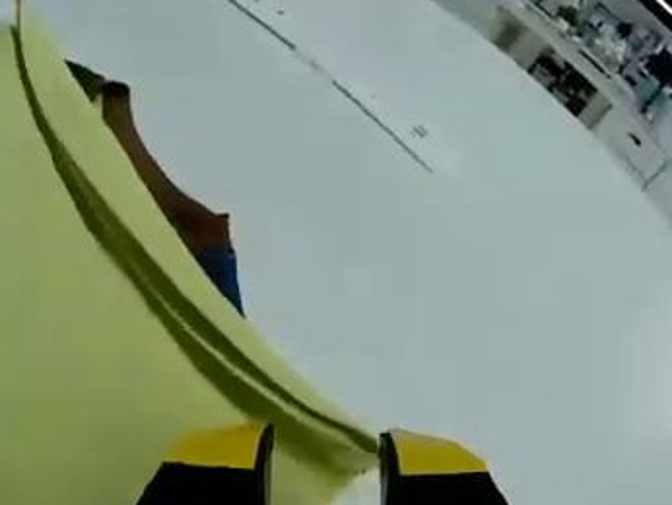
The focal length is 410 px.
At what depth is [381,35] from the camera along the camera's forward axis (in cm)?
43.7

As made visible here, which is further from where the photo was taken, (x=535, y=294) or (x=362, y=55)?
(x=362, y=55)

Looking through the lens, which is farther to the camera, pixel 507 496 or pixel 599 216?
pixel 599 216

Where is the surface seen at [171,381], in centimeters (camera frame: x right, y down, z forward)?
(-5.7, 4.6, 13.2)

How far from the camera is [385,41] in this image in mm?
429

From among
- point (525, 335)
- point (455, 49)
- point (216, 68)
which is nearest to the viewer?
point (525, 335)

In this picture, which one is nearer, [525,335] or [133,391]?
[133,391]

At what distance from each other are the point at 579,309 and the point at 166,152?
0.310m

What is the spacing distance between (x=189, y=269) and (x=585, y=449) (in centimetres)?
25.1

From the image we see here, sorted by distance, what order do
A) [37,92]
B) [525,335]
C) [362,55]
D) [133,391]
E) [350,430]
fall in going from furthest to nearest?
[362,55] → [525,335] → [37,92] → [350,430] → [133,391]

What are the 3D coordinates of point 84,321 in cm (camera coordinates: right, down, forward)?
(-9.1, 2.6, 12.9)

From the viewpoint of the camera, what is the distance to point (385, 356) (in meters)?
0.187

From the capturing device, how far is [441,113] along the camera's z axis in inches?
14.42

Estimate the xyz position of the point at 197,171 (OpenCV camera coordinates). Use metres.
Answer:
(-0.072, -0.042, 0.203)

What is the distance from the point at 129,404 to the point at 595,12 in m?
6.051

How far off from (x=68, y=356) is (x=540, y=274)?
0.973 ft

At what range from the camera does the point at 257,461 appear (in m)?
0.083

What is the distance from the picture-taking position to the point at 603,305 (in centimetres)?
30.3

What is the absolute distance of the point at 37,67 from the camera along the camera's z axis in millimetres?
182

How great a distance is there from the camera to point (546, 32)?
1789 millimetres

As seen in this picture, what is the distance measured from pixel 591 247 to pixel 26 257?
0.437 metres

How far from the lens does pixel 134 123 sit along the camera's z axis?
20.2 centimetres

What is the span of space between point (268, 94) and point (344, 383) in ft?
0.659
